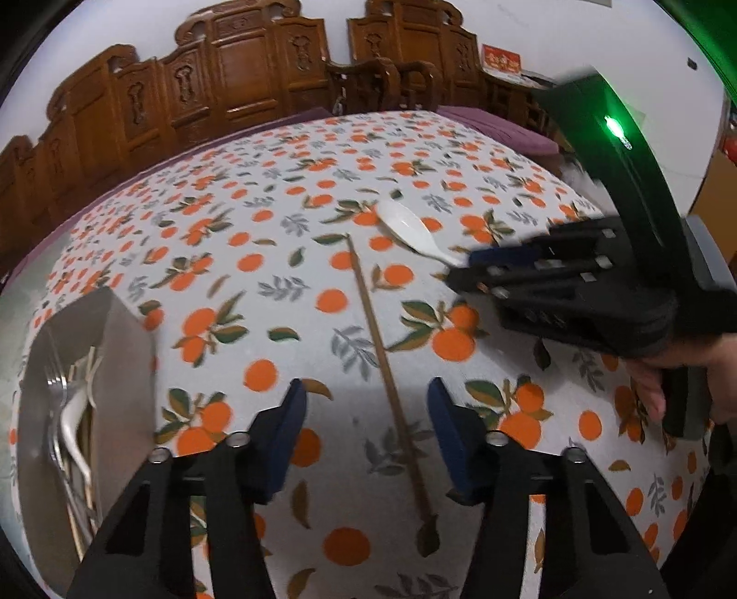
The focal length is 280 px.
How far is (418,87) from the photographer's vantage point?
2.504 ft

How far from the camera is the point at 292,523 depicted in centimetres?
10.6

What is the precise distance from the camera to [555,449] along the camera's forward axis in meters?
0.122

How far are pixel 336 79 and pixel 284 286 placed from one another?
104.4 cm

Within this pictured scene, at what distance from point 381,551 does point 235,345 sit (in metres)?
0.146

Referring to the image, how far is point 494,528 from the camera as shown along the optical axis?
0.139ft

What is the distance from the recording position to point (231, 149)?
40.6cm

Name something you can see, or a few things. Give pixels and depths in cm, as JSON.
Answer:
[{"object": "metal tray", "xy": [125, 341], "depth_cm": 12.5}, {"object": "brown chopstick", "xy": [384, 364], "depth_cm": 16.0}]

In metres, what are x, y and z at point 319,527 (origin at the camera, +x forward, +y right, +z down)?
(0.105, -0.023, 0.102)

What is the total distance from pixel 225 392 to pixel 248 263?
109mm

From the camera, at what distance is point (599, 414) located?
0.130m

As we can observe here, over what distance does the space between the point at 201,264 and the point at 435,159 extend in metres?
0.316

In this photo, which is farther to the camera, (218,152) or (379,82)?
(379,82)

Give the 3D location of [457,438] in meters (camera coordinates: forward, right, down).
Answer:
(0.077, 0.027, 0.038)

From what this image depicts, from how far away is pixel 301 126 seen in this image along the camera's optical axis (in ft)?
1.502

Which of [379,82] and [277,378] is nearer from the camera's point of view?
[277,378]

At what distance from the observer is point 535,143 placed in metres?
0.762

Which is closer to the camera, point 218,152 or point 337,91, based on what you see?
point 218,152
